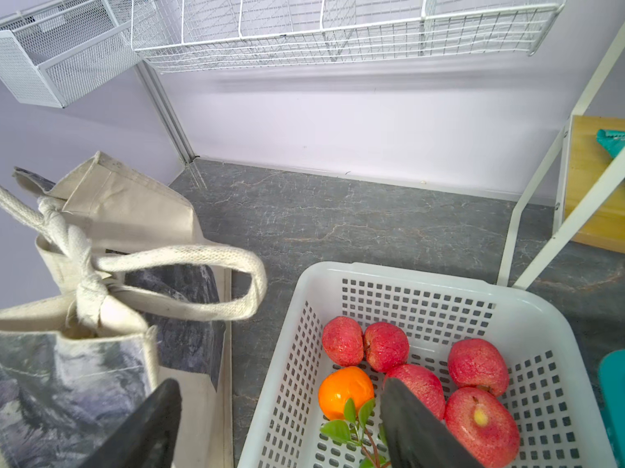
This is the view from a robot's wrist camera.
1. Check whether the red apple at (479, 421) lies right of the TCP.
Yes.
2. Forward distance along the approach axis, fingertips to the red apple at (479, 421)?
Approx. 3.8 in.
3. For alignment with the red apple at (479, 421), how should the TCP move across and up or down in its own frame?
Right 7.5 in, down 7.0 in.
